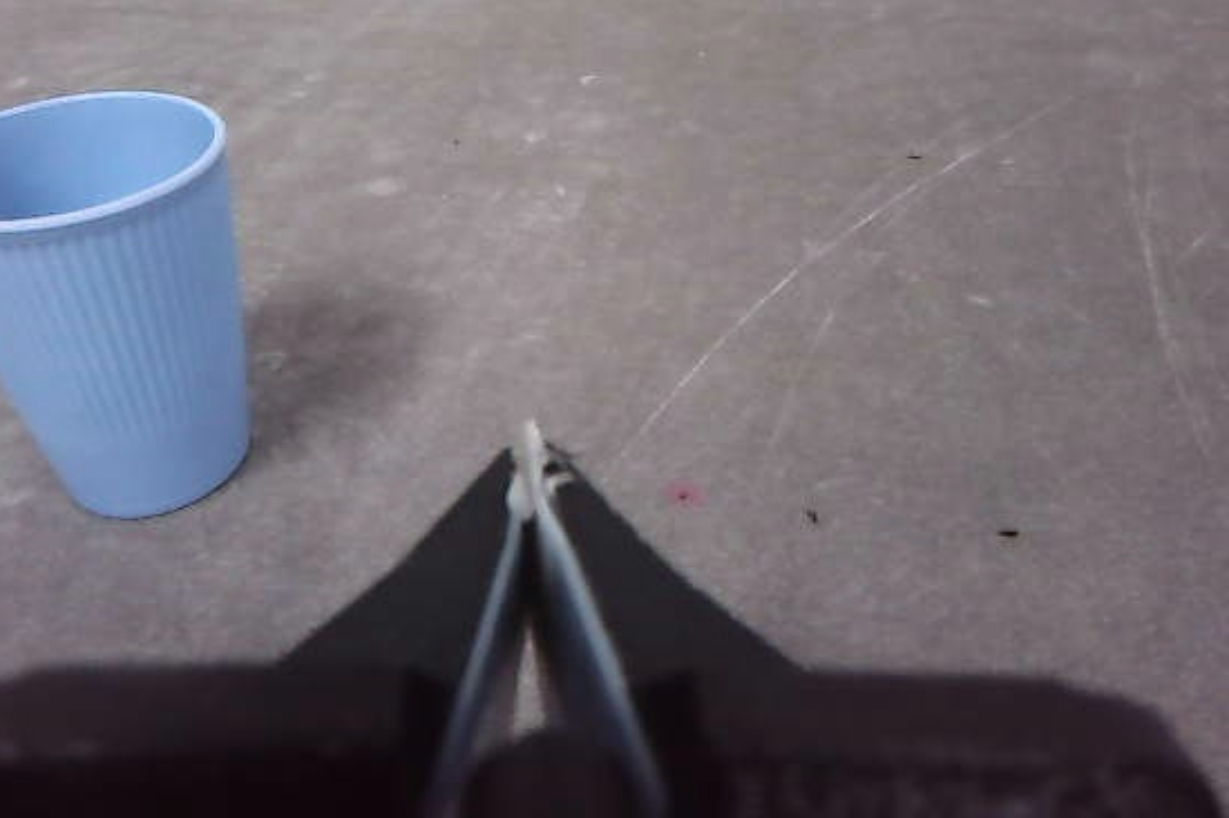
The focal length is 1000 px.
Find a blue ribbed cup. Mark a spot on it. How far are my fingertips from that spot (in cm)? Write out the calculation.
Where the fingertips would meet: pixel (530, 472), depth ≈ 13.4 cm
Blue ribbed cup: pixel (70, 215), depth ≈ 23.8 cm
Ahead = object depth − fingertip depth = 23.8 − 13.4 = 10.4 cm
Right of the fingertips ≈ -10.8 cm
Down from the fingertips ≈ -4.1 cm
Total distance = √(ahead² + right² + down²) = √(10.4² + (-10.8)² + (-4.1)²) = 15.5 cm
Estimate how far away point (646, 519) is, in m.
0.293
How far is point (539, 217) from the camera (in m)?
0.447
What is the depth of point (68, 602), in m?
0.278
